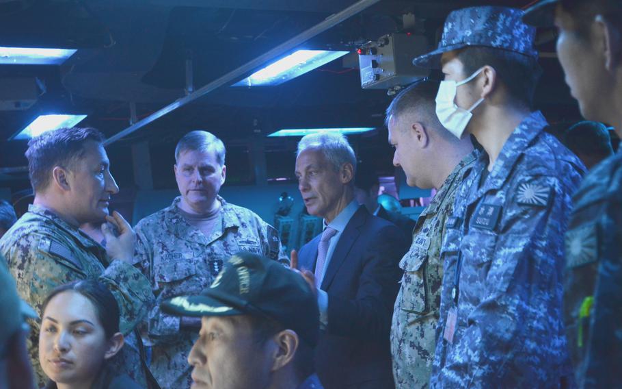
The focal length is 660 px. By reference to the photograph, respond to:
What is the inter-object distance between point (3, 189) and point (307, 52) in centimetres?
568

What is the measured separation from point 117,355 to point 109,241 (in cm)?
50

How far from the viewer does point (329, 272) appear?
300 centimetres

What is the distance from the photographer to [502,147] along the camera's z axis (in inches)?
74.5

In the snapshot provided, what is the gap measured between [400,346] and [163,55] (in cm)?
312

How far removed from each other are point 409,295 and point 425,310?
0.30 ft

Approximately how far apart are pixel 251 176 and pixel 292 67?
4774 millimetres

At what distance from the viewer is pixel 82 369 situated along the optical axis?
2.43 meters

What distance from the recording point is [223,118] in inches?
300

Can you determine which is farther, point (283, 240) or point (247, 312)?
point (283, 240)

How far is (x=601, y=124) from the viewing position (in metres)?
3.53

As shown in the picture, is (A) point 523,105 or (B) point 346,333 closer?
(A) point 523,105

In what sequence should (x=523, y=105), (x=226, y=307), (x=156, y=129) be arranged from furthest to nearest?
(x=156, y=129) → (x=523, y=105) → (x=226, y=307)

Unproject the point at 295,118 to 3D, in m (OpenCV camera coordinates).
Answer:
(-0.17, -0.86, 7.44)

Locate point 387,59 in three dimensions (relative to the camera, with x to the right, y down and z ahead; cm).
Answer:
(40, -69, 341)

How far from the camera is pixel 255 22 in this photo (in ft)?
14.1

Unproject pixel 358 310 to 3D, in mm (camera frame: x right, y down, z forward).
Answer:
(188, 458, 2615)

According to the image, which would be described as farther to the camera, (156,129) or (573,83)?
(156,129)

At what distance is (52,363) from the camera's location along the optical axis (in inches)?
94.0

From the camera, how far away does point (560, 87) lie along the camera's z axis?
6.55 meters

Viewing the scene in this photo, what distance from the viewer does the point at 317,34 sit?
314cm

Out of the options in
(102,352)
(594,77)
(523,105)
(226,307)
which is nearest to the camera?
(594,77)

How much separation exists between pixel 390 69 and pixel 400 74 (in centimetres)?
6
